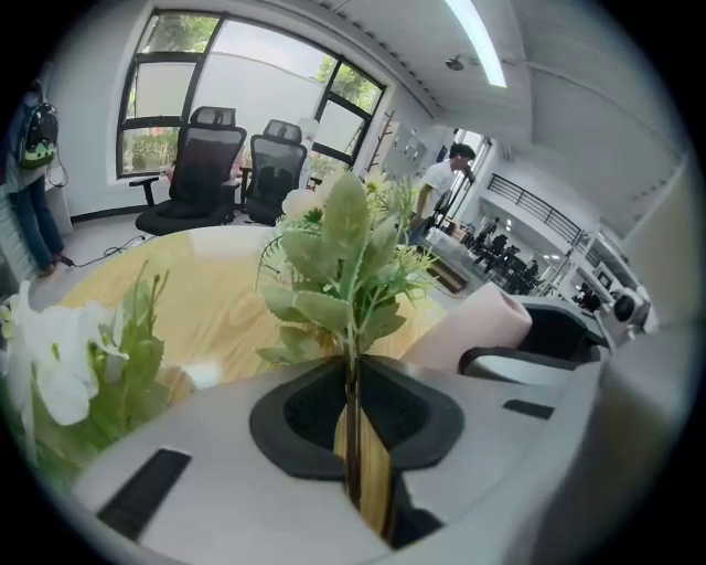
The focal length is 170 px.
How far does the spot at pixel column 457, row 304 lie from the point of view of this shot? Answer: 2.05 m.
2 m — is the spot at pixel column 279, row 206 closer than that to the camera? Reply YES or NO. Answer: YES.
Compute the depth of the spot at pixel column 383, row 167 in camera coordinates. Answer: 2.19 m.
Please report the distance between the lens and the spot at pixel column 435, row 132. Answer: 2.59 m.
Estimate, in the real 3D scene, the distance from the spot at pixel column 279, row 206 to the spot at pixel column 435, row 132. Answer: 3.64 m.
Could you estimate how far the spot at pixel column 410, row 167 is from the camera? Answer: 2.48 m.
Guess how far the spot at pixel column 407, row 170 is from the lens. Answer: 2.49 m.
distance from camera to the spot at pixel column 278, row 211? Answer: 1.14 m.
